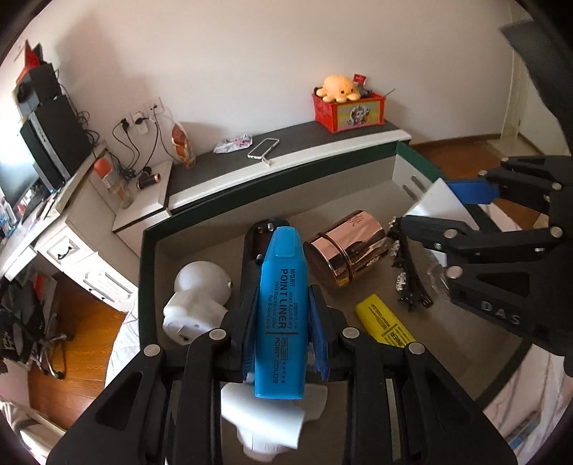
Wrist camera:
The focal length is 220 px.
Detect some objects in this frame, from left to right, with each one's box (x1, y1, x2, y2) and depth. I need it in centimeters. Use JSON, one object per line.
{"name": "white plastic device", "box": [163, 261, 231, 345], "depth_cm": 14.3}
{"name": "rose gold metallic cylinder", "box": [303, 210, 390, 289], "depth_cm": 14.2}
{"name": "red box", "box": [313, 92, 386, 133], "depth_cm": 89.0}
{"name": "orange octopus plush", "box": [316, 75, 361, 103], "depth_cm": 80.0}
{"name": "yellow highlighter", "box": [355, 294, 415, 348], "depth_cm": 13.7}
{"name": "black hair clip", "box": [387, 217, 433, 310], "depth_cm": 14.5}

